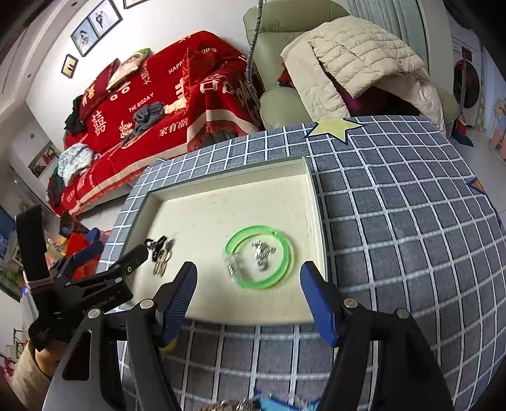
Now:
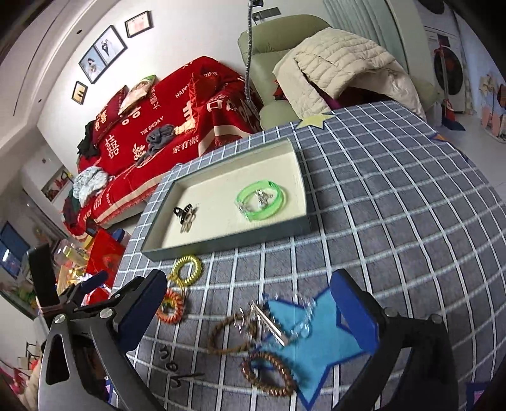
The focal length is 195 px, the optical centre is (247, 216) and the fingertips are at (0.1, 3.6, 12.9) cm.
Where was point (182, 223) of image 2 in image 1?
[155, 261]
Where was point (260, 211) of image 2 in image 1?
[257, 281]
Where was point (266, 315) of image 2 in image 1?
out of view
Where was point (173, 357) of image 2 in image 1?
out of view
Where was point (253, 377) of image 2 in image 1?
out of view
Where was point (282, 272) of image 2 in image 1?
[280, 369]
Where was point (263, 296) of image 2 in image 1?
[254, 392]
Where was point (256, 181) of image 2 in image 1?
[254, 224]
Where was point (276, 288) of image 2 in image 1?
[270, 386]
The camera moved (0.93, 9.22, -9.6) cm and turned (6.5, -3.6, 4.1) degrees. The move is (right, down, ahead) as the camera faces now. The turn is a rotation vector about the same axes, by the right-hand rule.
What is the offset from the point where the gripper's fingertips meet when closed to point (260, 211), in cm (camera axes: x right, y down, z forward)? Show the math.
Same point in image 1: (257, 281)
Lens distortion: small
Without the rotation = (257, 281) rotated by (-6.5, 3.6, -4.1) degrees = (276, 306)
Parallax in y = 306 - 211 = 95 px
Pixels from centre = 306 - 216 = 90 px
Depth = (focal length · move down - pixels from centre · move ahead) / parallax = (195 · 9.22 - 90 · (-9.6)) / 95 = (1797.9 - (-864)) / 95 = 2661.9 / 95 = 28.0 cm
Right of the camera = (x - centre x) · depth / focal length = (260 - 247) · 28.0 / 195 = 1.9 cm
Down from the camera = (y - centre y) · depth / focal length = (211 - 216) · 28.0 / 195 = -0.7 cm
Offset = (right, down, depth) - fingertips = (1.9, -0.7, 28.0) - (0.1, 3.6, 12.9) = (1.8, -4.3, 15.1) cm
Between the fingers? no
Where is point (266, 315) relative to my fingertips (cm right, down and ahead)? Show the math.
Same point in image 1: out of view, so can't triangulate
Depth ≈ 18.3 cm
Right of the camera ≈ 1.9 cm
Down from the camera ≈ 10.3 cm
Offset = (right, down, depth) - fingertips = (1.9, 10.3, 18.3) - (0.1, 3.6, 12.9) = (1.8, 6.7, 5.4) cm
Between the fingers? no
